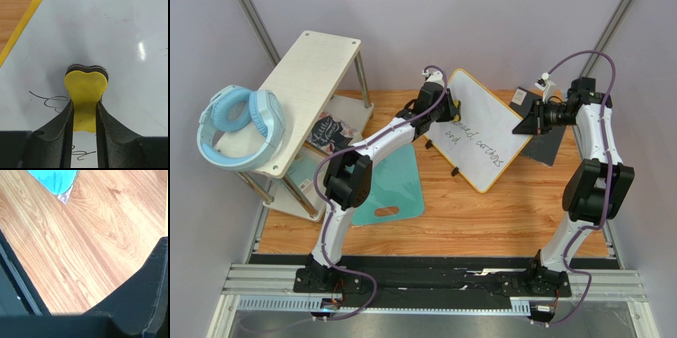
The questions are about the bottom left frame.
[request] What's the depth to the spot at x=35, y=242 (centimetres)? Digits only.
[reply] 57.4
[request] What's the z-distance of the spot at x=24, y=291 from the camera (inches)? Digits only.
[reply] 23.6
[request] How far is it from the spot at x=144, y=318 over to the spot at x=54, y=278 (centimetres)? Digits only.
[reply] 47.2
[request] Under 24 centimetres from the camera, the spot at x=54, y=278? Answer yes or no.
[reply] no
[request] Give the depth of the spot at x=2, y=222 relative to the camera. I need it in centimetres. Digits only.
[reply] 64.0
